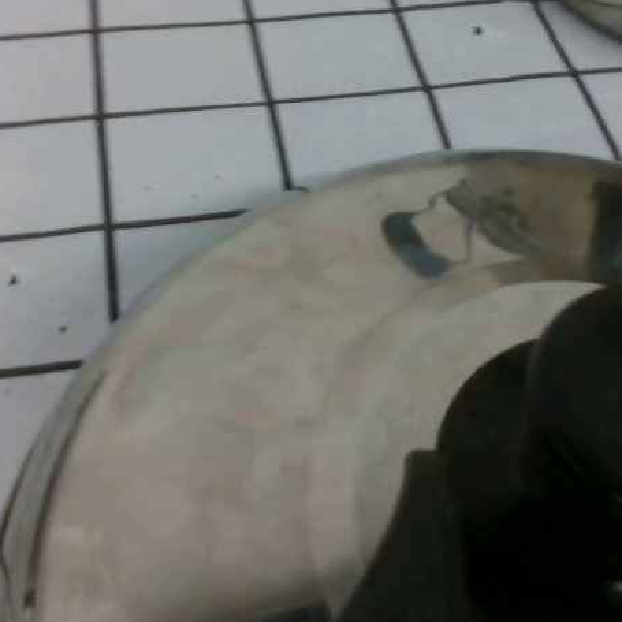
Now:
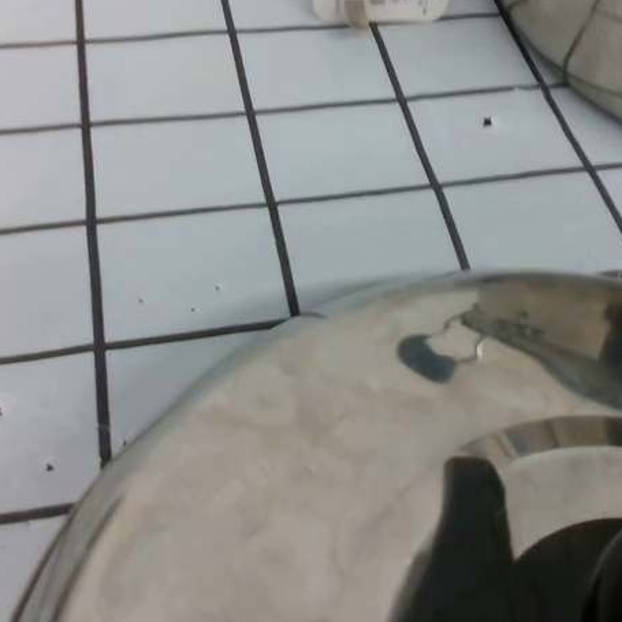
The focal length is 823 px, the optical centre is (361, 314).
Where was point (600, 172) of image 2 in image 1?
[584, 77]
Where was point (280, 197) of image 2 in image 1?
[279, 97]
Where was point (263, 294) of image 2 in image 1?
[261, 183]
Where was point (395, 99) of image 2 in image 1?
[390, 9]
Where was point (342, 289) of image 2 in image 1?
[335, 179]
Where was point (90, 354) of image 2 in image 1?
[100, 233]
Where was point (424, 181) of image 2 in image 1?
[416, 83]
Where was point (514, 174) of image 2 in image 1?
[502, 78]
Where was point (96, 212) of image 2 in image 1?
[104, 108]
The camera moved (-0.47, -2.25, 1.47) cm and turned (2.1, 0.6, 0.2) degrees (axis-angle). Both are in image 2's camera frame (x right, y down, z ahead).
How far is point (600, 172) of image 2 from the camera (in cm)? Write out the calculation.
Same point in image 1: (584, 77)
Lens distortion: small
With the camera's turn undone = (584, 77) rotated by (-2.1, -0.6, -0.2) degrees = (572, 109)
Parallax in y = 109 - 172 = -63 px
Pixels from centre = 109 - 314 = -205 px
Depth = (focal length * move down - pixels from centre * move ahead) / parallax = (823 * (-2.25) - (-205) * 1.47) / (-63) = (-1851.75 - (-301.35)) / (-63) = -1550.4 / (-63) = 24.6 cm
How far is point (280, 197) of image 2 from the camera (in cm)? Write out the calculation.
Same point in image 1: (279, 97)
Lens distortion: small
With the camera's turn undone = (279, 97) rotated by (-2.1, -0.6, -0.2) degrees = (270, 129)
Parallax in y = 129 - 197 = -68 px
Pixels from centre = 129 - 314 = -185 px
Depth = (focal length * move down - pixels from centre * move ahead) / parallax = (823 * (-2.25) - (-185) * 1.47) / (-68) = (-1851.75 - (-271.95)) / (-68) = -1579.8 / (-68) = 23.2 cm
